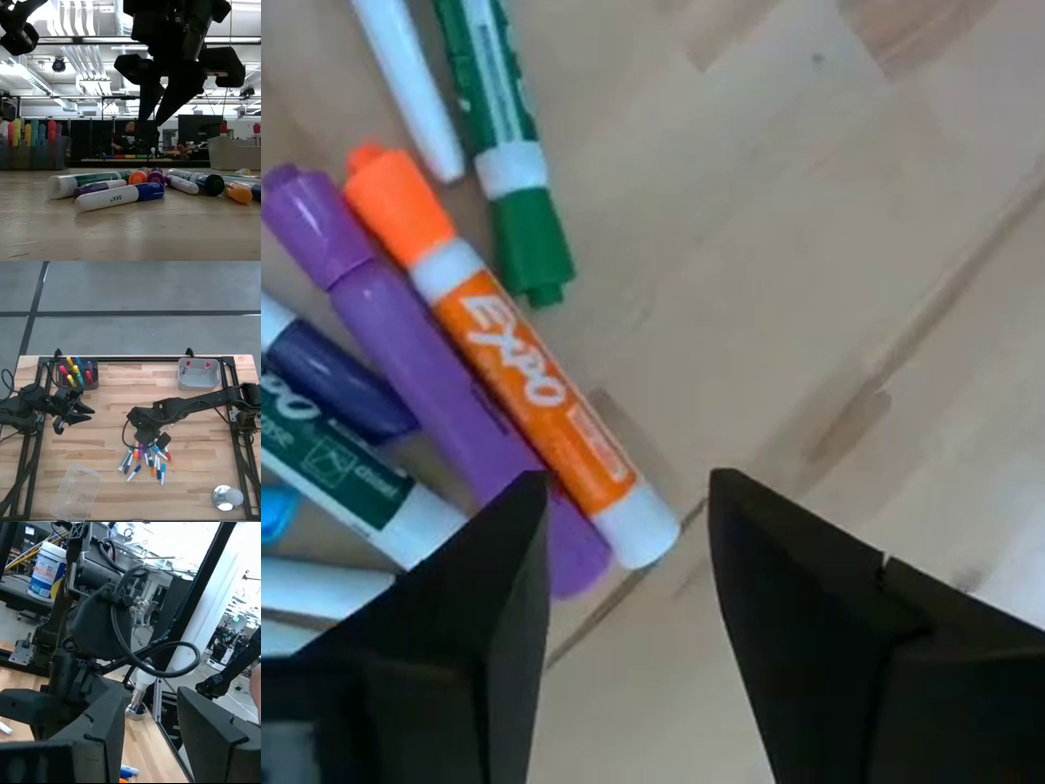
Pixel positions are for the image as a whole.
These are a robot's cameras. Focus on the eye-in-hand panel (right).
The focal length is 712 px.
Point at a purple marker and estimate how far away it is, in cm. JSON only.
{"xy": [408, 382], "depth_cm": 16.4}
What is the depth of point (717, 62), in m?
0.197
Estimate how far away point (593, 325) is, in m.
0.189
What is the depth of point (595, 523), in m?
0.177
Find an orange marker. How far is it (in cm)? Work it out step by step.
Pixel: (516, 392)
Edges: (356, 148), (659, 557)
Size in the image = √((659 − 356)² + (557 − 148)²) = 509 px
True size ≈ 12.2 cm
Depth = focal length × true size ÷ size in the image = 712 × 12.2 ÷ 509 = 17.1 cm
